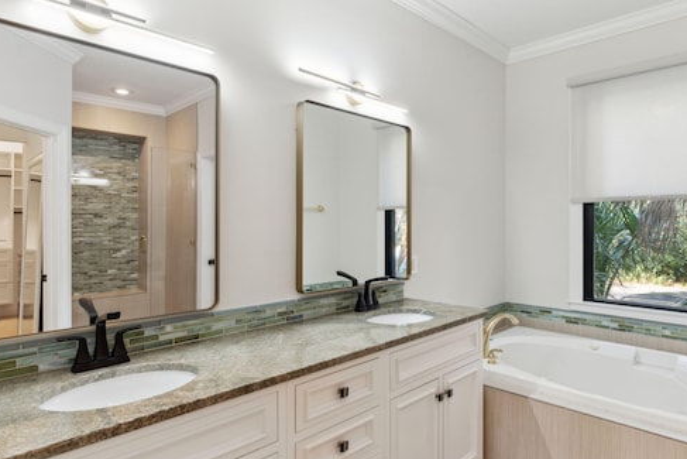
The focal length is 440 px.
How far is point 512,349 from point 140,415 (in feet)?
8.06

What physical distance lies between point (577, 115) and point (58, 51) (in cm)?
291

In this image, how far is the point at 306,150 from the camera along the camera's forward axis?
2.01m

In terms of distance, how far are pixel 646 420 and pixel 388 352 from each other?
1.15 meters

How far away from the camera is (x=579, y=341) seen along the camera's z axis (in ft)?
9.07

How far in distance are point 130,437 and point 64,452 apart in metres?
0.13

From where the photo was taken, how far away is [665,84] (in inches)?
100

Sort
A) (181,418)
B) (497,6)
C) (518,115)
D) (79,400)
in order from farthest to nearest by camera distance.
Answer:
(518,115)
(497,6)
(79,400)
(181,418)

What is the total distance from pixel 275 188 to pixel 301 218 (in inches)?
6.9

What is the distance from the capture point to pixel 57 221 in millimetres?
1387

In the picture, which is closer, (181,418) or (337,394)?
(181,418)

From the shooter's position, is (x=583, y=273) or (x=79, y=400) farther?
(x=583, y=273)

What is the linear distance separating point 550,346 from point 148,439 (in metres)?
2.56

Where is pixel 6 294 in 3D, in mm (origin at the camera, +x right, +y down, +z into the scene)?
(-923, 179, 1286)

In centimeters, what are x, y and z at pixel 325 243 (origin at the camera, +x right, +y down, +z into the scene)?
(-8, 7, 210)

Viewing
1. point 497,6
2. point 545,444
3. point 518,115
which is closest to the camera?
point 545,444

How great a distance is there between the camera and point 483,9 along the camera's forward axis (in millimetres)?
2630

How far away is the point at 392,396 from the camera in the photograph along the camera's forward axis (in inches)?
65.2

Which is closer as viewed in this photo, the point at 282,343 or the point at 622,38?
the point at 282,343

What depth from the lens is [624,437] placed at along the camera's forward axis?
180cm

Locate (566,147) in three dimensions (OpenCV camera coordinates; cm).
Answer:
(157, -58, 298)

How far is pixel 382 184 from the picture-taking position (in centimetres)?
239

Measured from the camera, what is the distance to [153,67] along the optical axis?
1.58 metres
